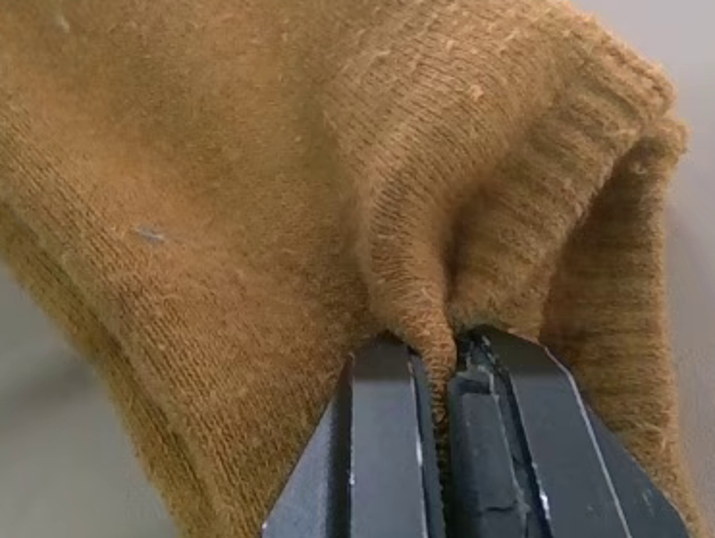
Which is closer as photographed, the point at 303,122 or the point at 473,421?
the point at 473,421

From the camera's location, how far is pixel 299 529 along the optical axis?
6.3 cm

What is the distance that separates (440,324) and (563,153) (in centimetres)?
2.6

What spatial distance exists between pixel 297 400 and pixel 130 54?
6.4cm

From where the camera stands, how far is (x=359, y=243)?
0.318 ft

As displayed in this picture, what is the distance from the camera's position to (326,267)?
10.0cm

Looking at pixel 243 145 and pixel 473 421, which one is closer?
pixel 473 421

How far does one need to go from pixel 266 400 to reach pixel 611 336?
44 mm

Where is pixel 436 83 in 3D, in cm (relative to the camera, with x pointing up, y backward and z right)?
(2.3, -9.3, 1.0)

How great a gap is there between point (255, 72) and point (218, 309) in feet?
0.12

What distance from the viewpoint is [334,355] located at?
0.10m

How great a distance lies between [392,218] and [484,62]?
0.02 m

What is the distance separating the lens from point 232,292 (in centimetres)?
10.0

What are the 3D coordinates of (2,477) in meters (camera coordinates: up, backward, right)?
(-0.033, -0.120, -0.057)

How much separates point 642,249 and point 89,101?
8.5 centimetres

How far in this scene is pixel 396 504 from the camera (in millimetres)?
64

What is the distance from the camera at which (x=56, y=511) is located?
11.6 centimetres

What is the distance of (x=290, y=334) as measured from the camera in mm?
97

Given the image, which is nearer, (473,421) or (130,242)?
(473,421)

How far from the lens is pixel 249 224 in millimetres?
105

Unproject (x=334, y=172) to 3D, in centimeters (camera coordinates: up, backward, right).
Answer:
(1.3, -10.2, -0.3)
